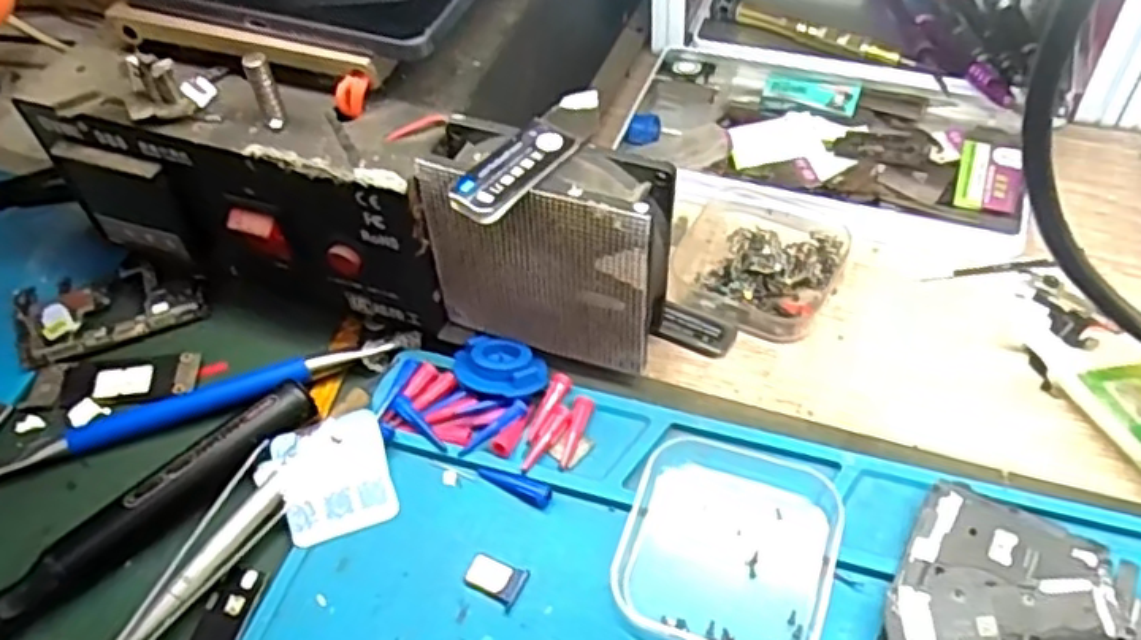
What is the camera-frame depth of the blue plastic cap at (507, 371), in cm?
32.4
